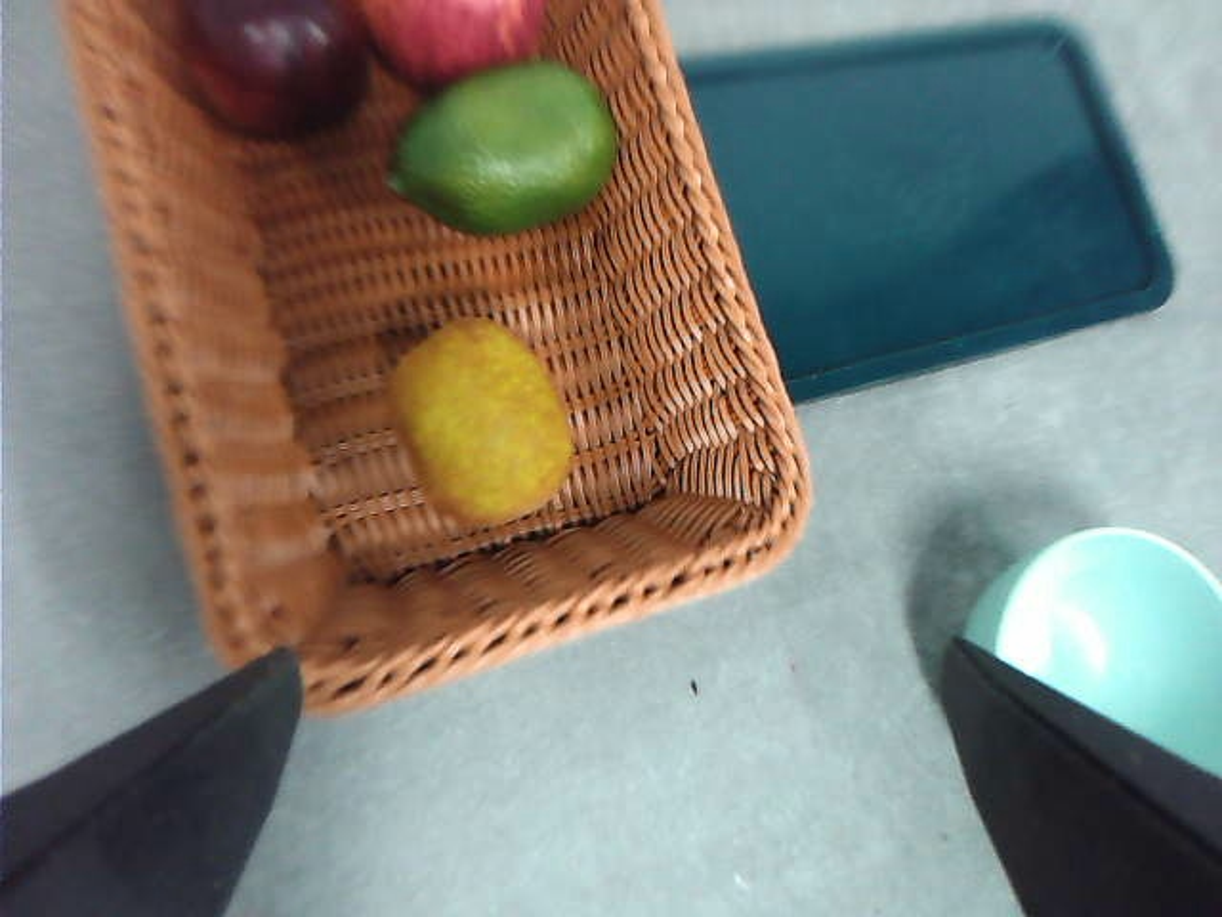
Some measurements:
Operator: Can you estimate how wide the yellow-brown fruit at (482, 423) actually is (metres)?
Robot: About 0.053 m across.
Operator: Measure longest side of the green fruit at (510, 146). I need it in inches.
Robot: 3.2 in.
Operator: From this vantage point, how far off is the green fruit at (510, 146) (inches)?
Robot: Around 11.8 in.
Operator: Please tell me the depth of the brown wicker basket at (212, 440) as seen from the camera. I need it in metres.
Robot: Approximately 0.258 m.
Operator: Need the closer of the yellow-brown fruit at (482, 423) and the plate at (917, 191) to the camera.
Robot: Closer: the yellow-brown fruit
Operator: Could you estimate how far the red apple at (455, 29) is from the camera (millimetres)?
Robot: Roughly 299 mm.
